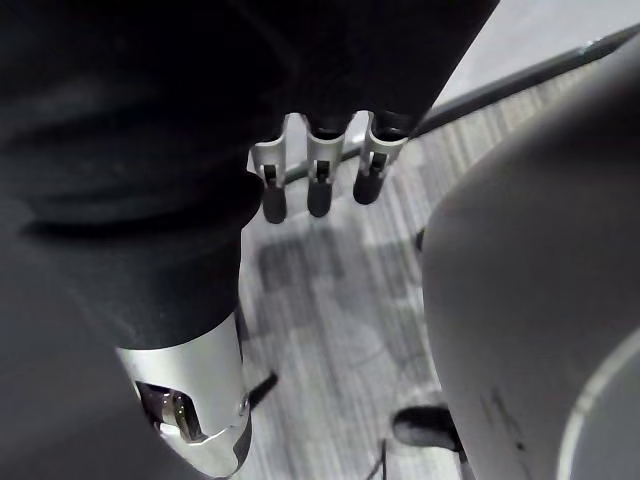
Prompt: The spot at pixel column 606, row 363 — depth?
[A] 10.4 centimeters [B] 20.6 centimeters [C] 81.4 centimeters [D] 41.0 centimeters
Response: A

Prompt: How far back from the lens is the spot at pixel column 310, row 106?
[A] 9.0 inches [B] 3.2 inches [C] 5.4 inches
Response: B

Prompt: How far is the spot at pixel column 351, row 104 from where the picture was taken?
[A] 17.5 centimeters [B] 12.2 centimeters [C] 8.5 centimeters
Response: C

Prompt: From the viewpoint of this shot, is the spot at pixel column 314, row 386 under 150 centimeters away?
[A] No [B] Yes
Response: B

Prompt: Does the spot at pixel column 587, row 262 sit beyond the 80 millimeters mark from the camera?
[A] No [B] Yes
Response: B

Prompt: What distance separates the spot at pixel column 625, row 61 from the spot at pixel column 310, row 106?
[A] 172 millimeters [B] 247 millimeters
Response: A

